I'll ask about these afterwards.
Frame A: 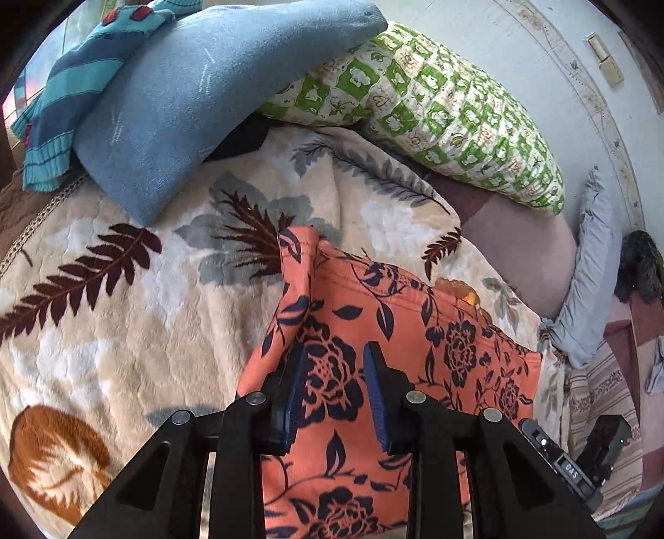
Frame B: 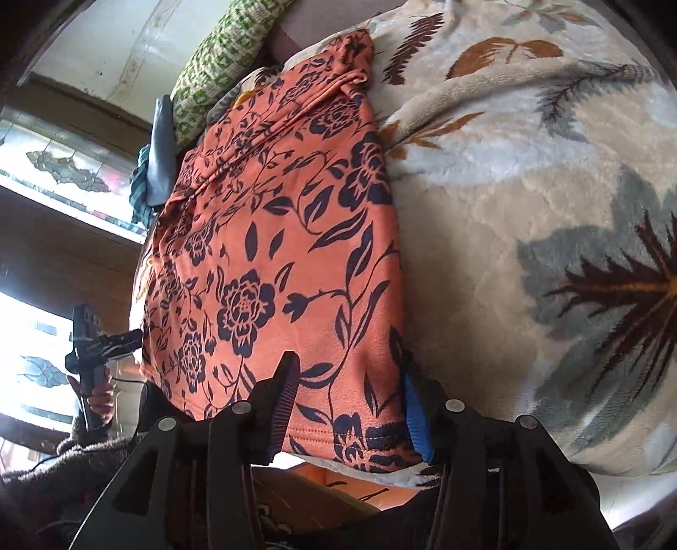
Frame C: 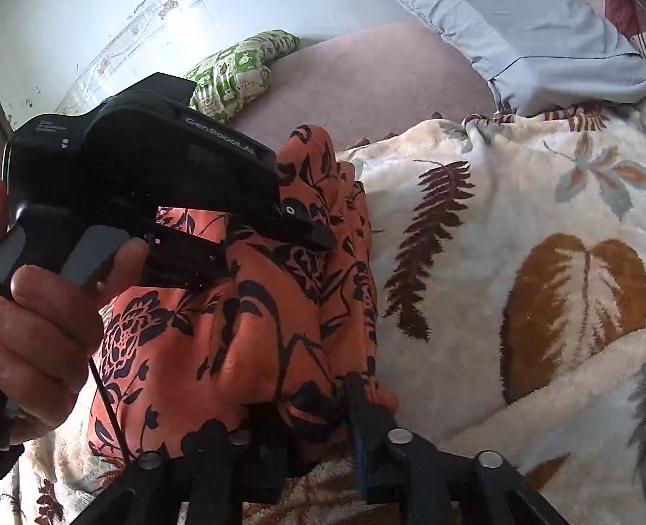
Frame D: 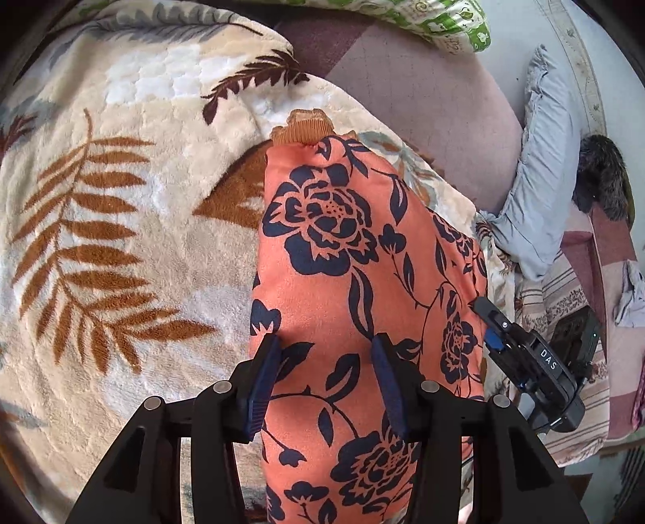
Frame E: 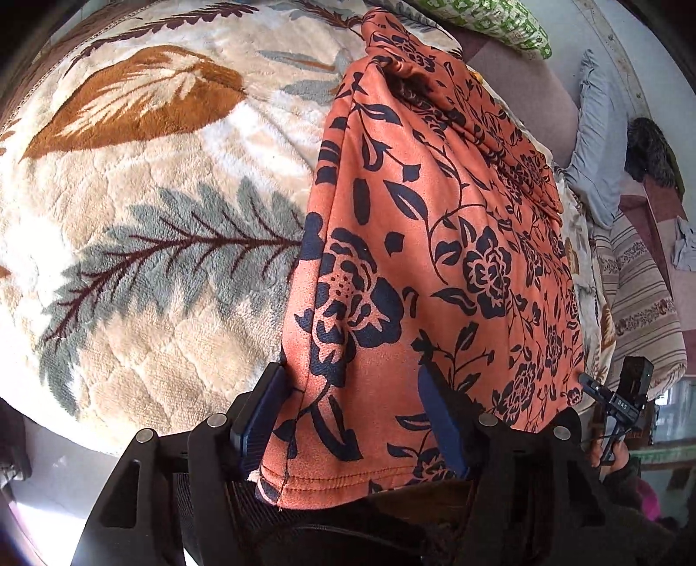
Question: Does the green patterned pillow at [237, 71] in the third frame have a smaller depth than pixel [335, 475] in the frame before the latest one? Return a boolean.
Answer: False

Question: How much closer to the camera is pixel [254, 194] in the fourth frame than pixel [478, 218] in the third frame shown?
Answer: 8.9 cm.

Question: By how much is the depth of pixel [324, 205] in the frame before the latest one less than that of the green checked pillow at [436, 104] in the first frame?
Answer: 15.7 cm.

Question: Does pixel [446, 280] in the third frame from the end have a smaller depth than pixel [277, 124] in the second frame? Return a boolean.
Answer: True

